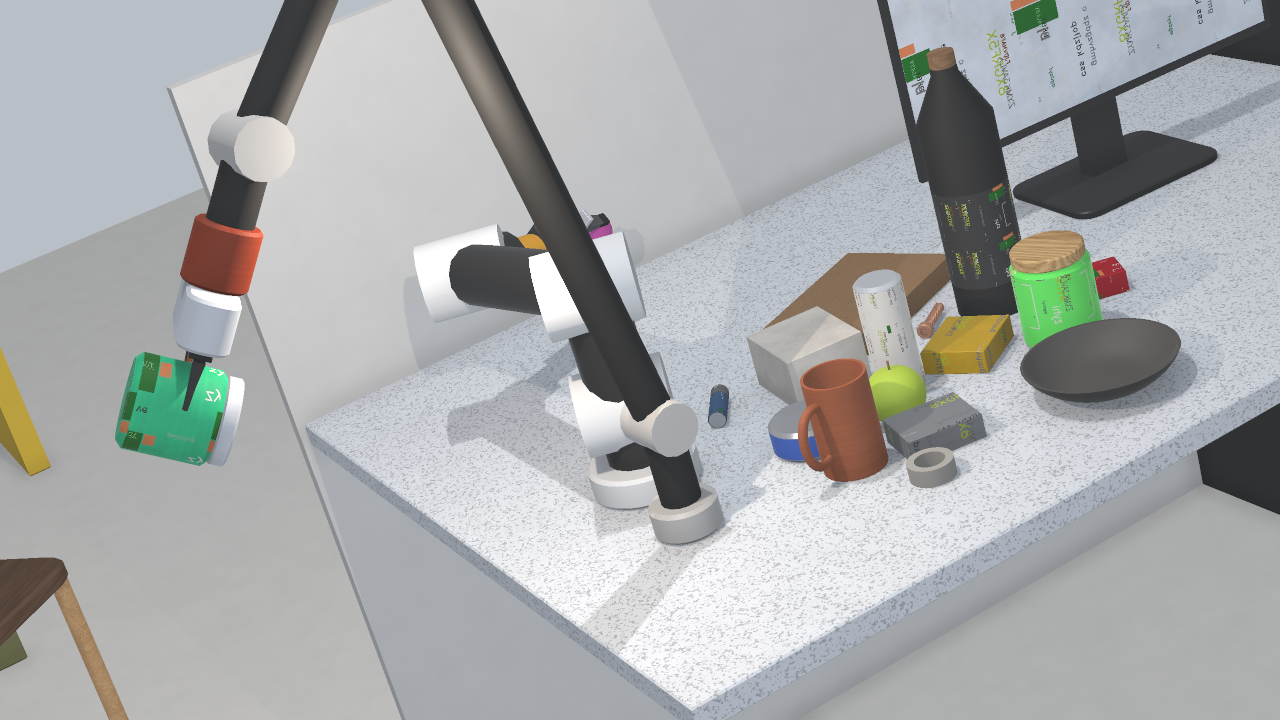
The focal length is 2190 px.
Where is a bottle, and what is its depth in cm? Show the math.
Location: (968, 188)
Opposite edges: (939, 48), (998, 314)
Apparent size = √((998 - 939)² + (314 - 48)²) = 272 px
Physical size ≈ 31.4 cm
Depth = focal length · physical size / apparent size = 2190 · 31.4 / 272 = 252.8 cm
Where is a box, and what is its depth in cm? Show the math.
Location: (935, 426)
Opposite edges: (891, 445), (977, 411)
Apparent size = √((977 - 891)² + (445 - 411)²) = 92 px
Physical size ≈ 9.5 cm
Depth = focal length · physical size / apparent size = 2190 · 9.5 / 92 = 226.1 cm
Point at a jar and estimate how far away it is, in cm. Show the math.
Location: (165, 417)
Opposite edges: (123, 398), (237, 424)
Apparent size = √((237 - 123)² + (424 - 398)²) = 117 px
Physical size ≈ 9.9 cm
Depth = focal length · physical size / apparent size = 2190 · 9.9 / 117 = 185.3 cm
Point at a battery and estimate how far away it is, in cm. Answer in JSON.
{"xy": [718, 406], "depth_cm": 244.1}
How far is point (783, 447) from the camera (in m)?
2.311
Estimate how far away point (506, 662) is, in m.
2.994
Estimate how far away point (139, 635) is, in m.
4.087
